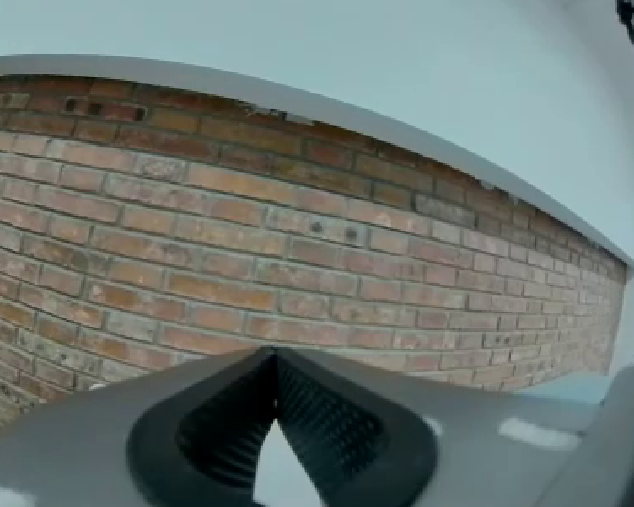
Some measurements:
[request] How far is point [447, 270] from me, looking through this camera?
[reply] Maybe 67.3cm.
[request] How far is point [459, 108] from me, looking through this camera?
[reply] Maybe 50.2cm.
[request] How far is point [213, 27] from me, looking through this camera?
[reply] Maybe 33.1cm.
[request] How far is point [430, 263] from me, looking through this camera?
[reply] Maybe 65.4cm.
